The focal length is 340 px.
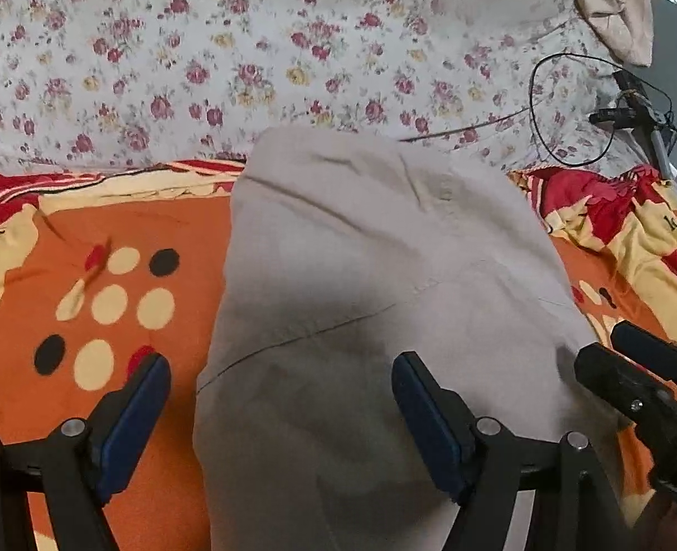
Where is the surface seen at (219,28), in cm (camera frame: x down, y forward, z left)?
(-30.0, 31.7, 13.1)

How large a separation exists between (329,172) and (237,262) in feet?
0.239

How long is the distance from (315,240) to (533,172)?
1.518ft

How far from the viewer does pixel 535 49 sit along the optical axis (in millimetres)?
429

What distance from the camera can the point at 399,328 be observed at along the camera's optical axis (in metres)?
0.148

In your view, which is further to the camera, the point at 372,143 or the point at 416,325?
the point at 372,143

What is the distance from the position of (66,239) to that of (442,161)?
1.051 ft

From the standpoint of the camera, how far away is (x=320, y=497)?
0.331 feet

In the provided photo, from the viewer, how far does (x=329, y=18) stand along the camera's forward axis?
0.359 meters

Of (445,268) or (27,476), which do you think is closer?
(27,476)

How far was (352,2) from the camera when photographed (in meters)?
0.356

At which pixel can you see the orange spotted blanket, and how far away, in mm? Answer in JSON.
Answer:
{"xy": [19, 324], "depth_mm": 170}

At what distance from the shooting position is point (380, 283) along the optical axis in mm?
158

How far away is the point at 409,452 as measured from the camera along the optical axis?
0.376 feet

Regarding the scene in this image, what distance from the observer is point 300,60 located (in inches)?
13.73

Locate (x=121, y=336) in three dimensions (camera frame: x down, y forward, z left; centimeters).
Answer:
(4.1, 18.9, 14.0)

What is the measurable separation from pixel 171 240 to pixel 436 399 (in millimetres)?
256

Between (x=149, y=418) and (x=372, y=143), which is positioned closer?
(x=149, y=418)
